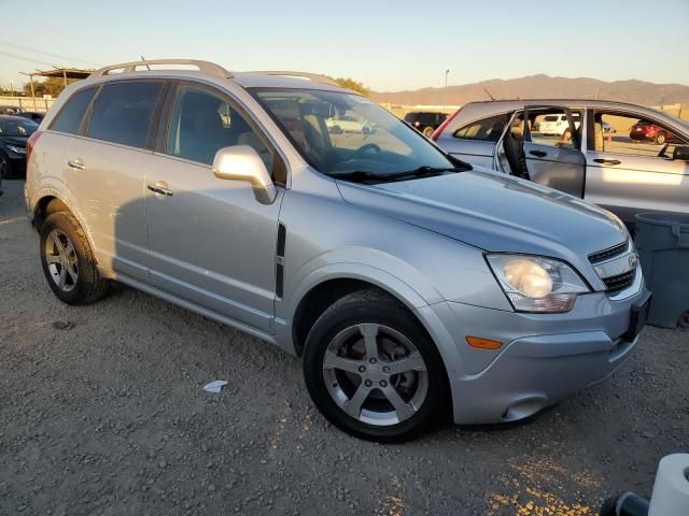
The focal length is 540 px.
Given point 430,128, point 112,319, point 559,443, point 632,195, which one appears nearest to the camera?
point 559,443

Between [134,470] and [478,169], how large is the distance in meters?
2.86

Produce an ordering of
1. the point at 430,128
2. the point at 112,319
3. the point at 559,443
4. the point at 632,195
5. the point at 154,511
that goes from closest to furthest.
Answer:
the point at 154,511 < the point at 559,443 < the point at 112,319 < the point at 632,195 < the point at 430,128

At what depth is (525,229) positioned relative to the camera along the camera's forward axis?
2.54 meters

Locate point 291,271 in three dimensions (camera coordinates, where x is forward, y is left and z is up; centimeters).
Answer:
(284, 28, -7)

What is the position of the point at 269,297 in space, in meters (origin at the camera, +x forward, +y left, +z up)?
(2.99, 0.41, -0.22)

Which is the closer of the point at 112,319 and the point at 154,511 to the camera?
the point at 154,511

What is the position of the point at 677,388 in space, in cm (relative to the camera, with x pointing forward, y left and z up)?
(340, -209, -82)

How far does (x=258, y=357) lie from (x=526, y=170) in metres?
4.01

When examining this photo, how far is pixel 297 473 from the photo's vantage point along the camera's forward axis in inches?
99.0

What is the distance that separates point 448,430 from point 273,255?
4.31 ft

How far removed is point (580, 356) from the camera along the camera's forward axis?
2.38m

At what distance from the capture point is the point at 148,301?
179 inches

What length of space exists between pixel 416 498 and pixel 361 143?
210 centimetres

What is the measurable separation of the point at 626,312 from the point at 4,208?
9180 mm

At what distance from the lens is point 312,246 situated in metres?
2.73

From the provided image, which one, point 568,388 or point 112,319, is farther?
point 112,319

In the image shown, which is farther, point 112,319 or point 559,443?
point 112,319

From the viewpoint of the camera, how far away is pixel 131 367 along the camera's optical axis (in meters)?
3.46

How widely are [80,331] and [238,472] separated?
82.7 inches

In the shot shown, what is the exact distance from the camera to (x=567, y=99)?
6477 mm

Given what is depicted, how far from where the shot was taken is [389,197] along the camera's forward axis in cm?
270

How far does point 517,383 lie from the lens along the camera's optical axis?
2363 mm
